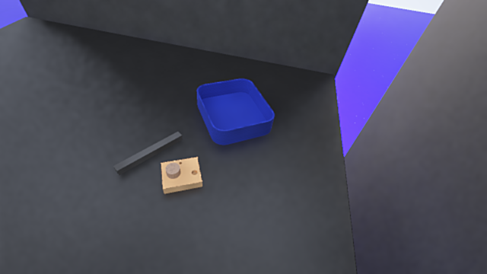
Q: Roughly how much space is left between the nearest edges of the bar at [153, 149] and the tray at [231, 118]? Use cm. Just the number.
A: 6.2
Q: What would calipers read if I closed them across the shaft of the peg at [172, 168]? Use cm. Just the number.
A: 2.6
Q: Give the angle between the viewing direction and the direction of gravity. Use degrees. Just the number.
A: 43
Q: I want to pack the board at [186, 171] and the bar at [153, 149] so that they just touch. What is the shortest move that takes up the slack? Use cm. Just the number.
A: 3.8
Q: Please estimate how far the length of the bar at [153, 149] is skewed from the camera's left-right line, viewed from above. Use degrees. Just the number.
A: 44
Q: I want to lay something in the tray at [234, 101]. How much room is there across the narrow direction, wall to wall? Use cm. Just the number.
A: 14.4
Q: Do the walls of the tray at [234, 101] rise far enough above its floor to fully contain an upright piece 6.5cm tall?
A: No.
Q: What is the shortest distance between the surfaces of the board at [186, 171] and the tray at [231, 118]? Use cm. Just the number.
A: 6.5
